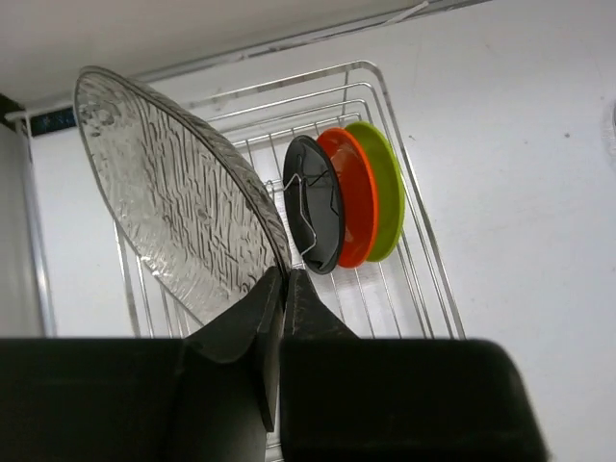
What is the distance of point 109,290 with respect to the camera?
48.0cm

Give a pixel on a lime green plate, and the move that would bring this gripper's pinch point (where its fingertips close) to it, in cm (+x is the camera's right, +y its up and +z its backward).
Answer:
(385, 184), offset (8.5, 6.4, -20.7)

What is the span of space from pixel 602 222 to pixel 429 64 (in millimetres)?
303

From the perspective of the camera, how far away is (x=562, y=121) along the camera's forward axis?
498 millimetres

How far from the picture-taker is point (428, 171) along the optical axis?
493 mm

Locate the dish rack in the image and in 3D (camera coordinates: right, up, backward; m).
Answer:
(420, 217), at (0.153, 0.023, -0.485)

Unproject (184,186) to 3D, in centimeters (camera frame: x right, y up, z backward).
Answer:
(-5.6, 2.3, -18.2)

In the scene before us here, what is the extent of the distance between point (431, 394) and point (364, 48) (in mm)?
566

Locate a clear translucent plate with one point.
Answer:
(173, 192)

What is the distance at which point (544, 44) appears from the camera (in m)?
0.515

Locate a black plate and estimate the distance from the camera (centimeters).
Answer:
[313, 202], 39.7 centimeters

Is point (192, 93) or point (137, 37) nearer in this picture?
point (137, 37)

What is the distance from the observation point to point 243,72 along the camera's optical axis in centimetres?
52.1

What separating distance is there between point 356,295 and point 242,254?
0.317 meters

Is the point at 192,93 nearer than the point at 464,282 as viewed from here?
No

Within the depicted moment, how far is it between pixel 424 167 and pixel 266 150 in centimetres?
21.0

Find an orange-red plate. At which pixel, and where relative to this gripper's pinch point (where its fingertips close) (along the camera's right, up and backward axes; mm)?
(354, 192), offset (59, 58, -229)

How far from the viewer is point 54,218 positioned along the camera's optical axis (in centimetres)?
49.8

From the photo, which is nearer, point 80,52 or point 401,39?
point 80,52

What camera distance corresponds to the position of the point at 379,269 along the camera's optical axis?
47.5cm

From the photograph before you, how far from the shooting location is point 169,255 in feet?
0.711

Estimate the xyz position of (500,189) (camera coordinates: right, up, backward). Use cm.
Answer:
(26.0, 5.9, -48.7)
